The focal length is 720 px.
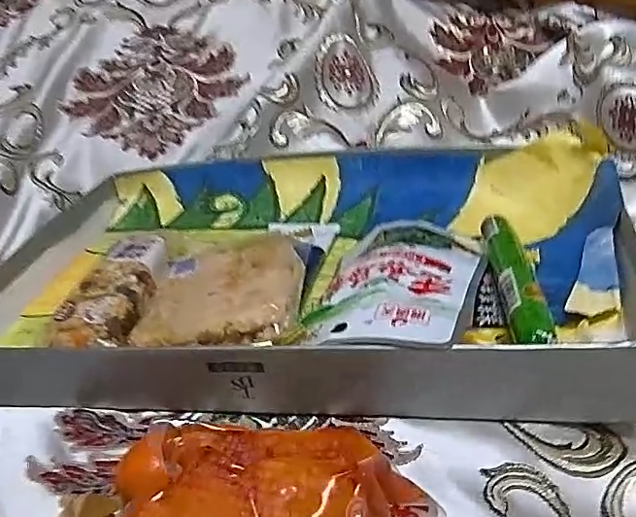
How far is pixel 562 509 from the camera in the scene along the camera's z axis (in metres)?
0.231

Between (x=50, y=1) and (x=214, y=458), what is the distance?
0.747m

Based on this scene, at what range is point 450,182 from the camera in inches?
18.94

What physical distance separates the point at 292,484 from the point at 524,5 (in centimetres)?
88.1

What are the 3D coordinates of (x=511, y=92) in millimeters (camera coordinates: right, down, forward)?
(185, -163, 668)

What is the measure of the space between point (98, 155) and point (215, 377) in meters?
0.373

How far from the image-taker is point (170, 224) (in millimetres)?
510

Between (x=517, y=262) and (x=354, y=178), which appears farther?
(x=354, y=178)

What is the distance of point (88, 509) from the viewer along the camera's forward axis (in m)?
0.249

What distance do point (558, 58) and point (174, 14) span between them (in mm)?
388

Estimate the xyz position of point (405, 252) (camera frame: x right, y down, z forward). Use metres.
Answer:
(0.041, -0.004, 0.341)

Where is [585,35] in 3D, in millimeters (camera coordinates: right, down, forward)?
(242, -208, 605)

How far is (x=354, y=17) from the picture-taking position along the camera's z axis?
0.698 m

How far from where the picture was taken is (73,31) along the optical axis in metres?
0.704

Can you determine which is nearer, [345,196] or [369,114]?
[345,196]

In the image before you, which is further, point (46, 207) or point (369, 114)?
point (369, 114)

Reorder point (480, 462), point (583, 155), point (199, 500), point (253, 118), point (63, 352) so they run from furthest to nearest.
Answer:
point (253, 118) → point (583, 155) → point (63, 352) → point (480, 462) → point (199, 500)

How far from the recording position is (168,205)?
1.730ft

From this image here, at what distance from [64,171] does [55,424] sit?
342 mm

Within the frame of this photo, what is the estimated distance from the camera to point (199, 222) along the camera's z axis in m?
0.504

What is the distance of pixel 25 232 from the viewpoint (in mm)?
528

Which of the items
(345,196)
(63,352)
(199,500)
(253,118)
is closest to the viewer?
(199,500)

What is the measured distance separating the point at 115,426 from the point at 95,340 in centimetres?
4.5
